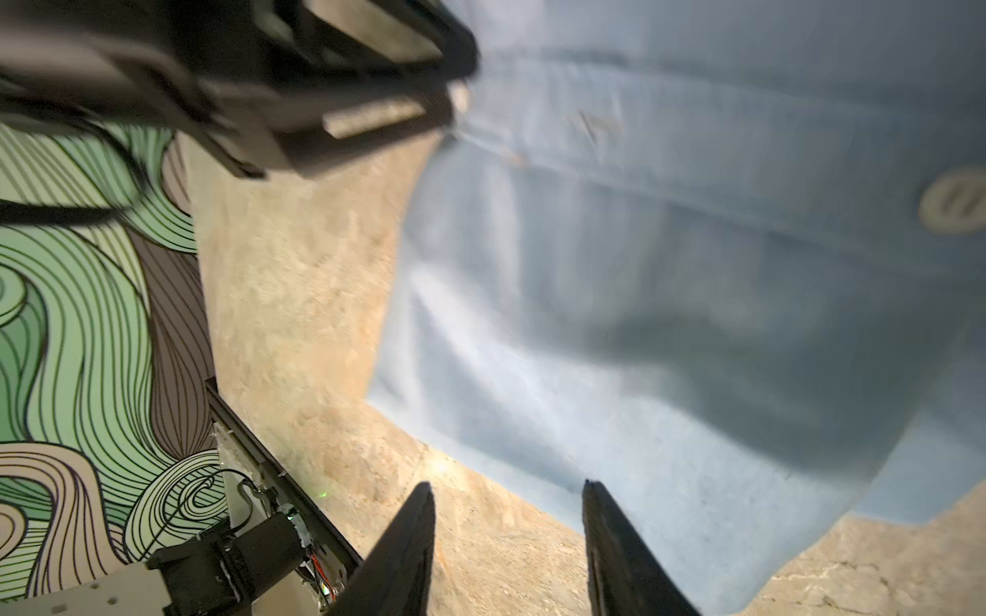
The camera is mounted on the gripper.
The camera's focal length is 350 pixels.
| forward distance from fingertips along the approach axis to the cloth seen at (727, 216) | 2 inches |
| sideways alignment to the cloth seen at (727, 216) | Right by 3 inches |
